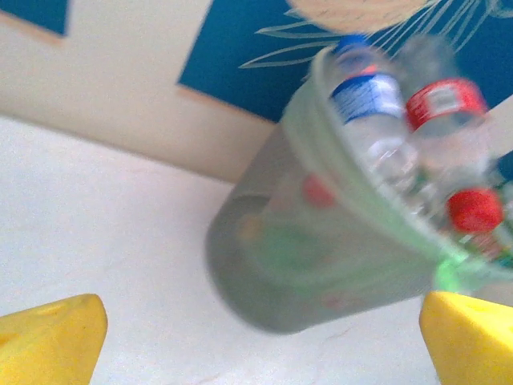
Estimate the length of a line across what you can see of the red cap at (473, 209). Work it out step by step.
Physical size ≈ 3.1 cm
Edges: (472, 188), (476, 234)
Apparent size = √((476 - 472)² + (234 - 188)²) = 46 px
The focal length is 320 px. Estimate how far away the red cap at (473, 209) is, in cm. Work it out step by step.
Depth = focal length × physical size / apparent size = 320 × 3.1 / 46 = 21.6 cm
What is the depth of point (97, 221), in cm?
38.0
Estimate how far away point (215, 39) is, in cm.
35.2
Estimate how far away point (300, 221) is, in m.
0.27
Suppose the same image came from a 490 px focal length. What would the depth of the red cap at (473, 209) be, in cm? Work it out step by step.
Depth = focal length × physical size / apparent size = 490 × 3.1 / 46 = 33.0 cm
